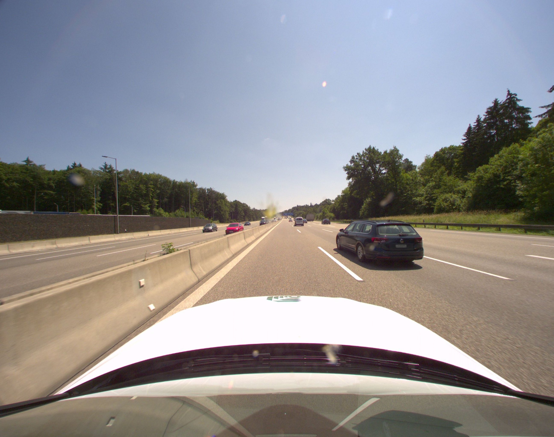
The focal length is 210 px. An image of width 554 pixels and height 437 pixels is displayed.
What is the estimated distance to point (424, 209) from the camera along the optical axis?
49.7 meters

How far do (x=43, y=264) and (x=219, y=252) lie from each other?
11194 mm

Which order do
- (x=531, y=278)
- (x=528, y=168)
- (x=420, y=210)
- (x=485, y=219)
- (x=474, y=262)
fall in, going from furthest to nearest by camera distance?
1. (x=420, y=210)
2. (x=485, y=219)
3. (x=528, y=168)
4. (x=474, y=262)
5. (x=531, y=278)

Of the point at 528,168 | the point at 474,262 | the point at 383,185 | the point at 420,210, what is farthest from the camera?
the point at 383,185

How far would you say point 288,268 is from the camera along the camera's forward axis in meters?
6.20

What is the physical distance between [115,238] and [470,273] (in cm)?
3559

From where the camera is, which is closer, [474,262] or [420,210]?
[474,262]

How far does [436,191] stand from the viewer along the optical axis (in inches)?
1743

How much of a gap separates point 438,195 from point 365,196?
27.7 metres

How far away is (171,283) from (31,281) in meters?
7.08

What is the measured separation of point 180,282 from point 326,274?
140 inches

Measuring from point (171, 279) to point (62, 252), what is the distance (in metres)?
20.5

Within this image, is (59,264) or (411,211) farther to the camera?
(411,211)

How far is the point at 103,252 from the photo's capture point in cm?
1523

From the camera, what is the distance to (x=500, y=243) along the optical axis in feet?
36.6

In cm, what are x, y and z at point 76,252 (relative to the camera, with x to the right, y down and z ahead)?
(-1631, 275, 1655)

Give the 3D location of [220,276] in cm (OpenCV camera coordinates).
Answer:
(-161, 155, 556)

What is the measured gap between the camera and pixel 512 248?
9322 mm

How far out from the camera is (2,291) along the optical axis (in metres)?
6.13

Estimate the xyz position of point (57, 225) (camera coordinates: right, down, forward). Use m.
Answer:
(-26.49, 1.01, 24.57)

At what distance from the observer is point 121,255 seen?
1275 cm

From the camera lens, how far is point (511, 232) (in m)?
17.4

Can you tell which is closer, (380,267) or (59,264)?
(380,267)
